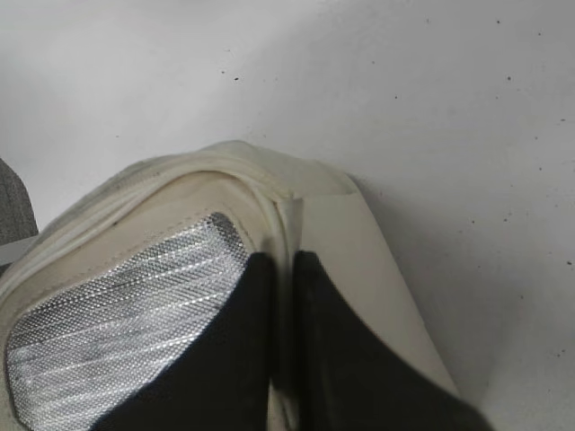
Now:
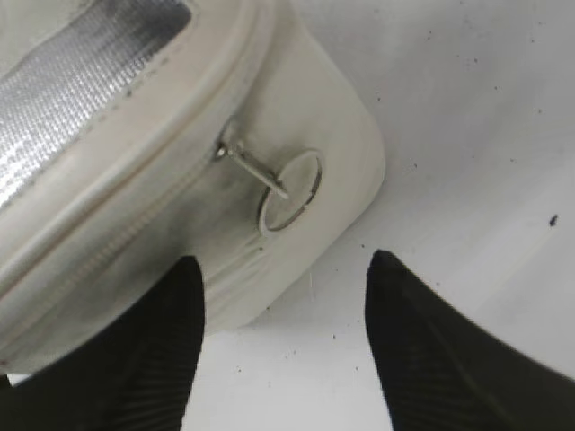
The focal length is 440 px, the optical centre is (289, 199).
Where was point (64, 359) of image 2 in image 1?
on the gripper
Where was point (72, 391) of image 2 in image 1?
on the gripper
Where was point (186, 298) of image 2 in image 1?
on the gripper
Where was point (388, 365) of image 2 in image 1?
on the gripper
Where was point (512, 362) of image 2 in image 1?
on the gripper
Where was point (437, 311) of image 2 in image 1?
on the gripper
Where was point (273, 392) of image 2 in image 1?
out of view
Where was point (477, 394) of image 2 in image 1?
on the gripper
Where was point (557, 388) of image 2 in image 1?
on the gripper
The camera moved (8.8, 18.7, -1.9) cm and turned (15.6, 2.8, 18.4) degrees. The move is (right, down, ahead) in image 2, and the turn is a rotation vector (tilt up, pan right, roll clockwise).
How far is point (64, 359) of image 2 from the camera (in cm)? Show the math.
Same point in image 1: it moves with the camera, so can't triangulate
Depth ≈ 7.4 cm
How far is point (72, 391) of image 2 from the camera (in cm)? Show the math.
Same point in image 1: it moves with the camera, so can't triangulate
Depth ≈ 6.4 cm
